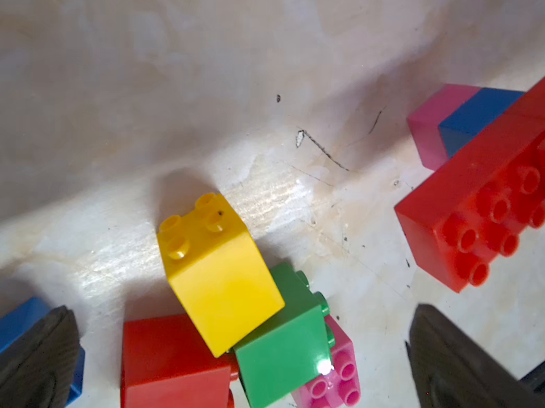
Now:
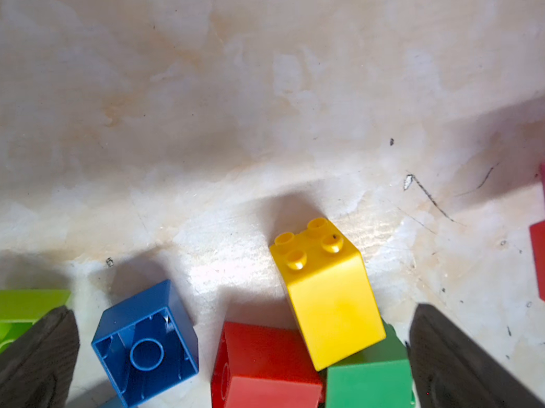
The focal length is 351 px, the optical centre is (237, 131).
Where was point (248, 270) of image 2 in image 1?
[137, 263]
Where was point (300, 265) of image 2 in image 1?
[182, 253]
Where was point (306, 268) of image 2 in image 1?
[189, 255]
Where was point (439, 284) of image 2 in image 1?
[341, 234]
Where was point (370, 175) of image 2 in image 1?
[260, 137]
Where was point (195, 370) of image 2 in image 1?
[76, 391]
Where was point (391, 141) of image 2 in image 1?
[277, 98]
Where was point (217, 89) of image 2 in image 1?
[60, 62]
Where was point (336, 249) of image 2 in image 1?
[220, 228]
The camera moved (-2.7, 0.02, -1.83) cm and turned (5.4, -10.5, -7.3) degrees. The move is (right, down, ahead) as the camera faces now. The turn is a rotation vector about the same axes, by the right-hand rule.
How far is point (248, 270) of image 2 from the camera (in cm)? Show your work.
Match in image 1: (137, 263)
Lens distortion: small, but non-square pixels can throw off triangulation
Depth ≈ 16.4 cm
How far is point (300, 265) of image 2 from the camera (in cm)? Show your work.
Match in image 1: (182, 253)
Lens distortion: small, but non-square pixels can throw off triangulation
Depth ≈ 13.8 cm
